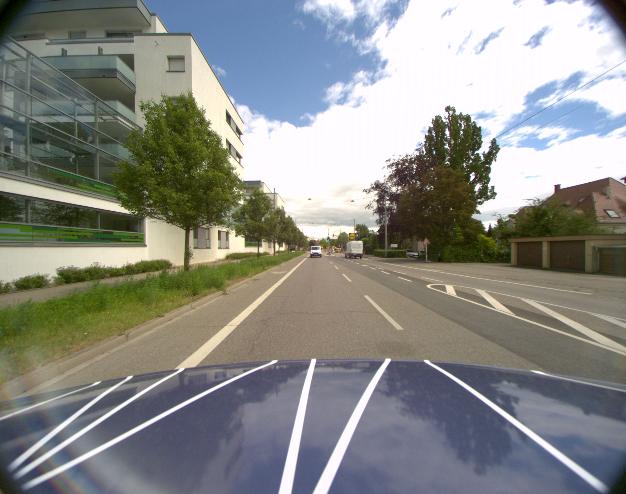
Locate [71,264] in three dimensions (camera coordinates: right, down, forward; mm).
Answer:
(-12128, 744, 10973)

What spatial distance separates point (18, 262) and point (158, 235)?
805 centimetres

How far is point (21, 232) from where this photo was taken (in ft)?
30.2

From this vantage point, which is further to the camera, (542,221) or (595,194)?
(595,194)

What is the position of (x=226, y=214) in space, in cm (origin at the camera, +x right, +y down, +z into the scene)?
(-365, -146, 910)

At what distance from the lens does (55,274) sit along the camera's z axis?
10.3m

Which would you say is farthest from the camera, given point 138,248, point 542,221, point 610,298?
point 542,221

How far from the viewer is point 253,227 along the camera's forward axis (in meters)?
18.4

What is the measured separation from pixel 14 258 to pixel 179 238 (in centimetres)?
1067

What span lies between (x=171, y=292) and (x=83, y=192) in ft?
30.6

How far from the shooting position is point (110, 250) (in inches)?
514

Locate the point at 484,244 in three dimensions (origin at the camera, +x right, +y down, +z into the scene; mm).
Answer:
(18116, -562, 23396)

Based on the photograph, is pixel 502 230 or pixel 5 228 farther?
pixel 502 230

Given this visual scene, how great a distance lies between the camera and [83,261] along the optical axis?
37.8 feet

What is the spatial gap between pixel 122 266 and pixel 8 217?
4.94m

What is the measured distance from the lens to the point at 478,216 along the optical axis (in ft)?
81.4

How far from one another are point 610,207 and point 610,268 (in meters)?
27.7

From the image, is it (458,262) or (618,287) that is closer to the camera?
(618,287)

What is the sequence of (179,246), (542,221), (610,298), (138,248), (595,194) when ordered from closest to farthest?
(610,298) < (138,248) < (179,246) < (542,221) < (595,194)

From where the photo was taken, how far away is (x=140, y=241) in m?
15.5

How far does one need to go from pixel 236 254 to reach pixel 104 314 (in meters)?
24.9

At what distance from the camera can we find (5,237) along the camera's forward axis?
8.75 m

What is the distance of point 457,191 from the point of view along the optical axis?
76.3ft
